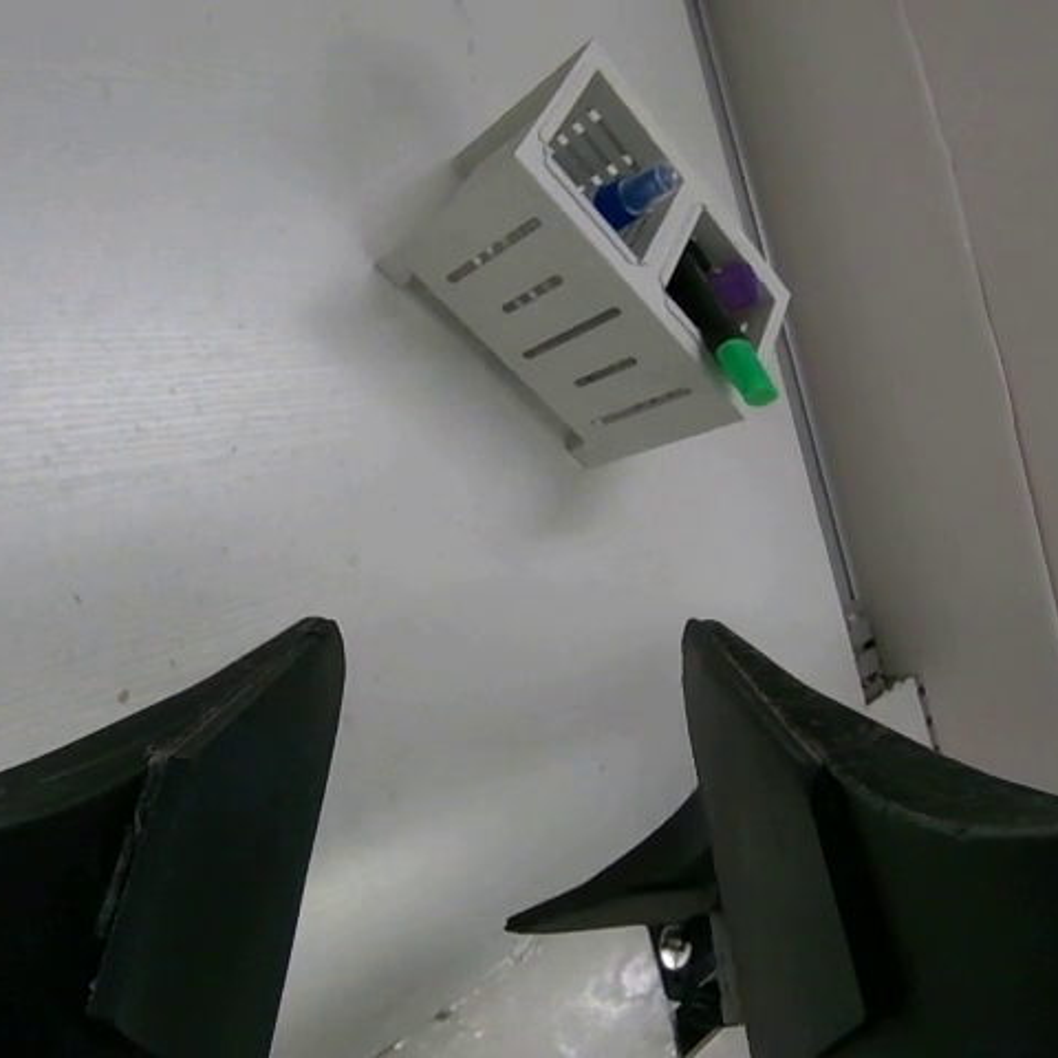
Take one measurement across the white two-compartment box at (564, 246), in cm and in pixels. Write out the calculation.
Physical span: about 22.7 cm
Opposite edges: (475, 142), (718, 425)
Span in the image = sqrt((718 - 475)^2 + (425 - 142)^2) = 373 px
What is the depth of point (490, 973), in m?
0.473
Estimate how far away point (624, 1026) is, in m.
0.520
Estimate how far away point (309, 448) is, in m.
0.449
